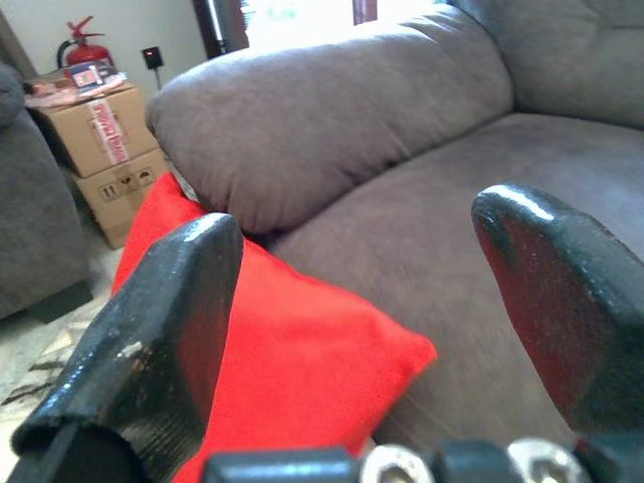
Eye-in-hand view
(1) How far is the surface at (428, 23) from where the picture was taken? Measure in cm. Round it. Return JSON.
Solution: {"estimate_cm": 67}
(2) Tell me how far it is between the surface at (363, 222) and the surface at (587, 421). Measure in cm. Round it. Return JSON.
Solution: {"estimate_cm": 39}
(3) Could you work out the distance between the surface at (145, 176) and the surface at (18, 231)? Measure in cm. Round it. Return JSON.
Solution: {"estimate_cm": 39}
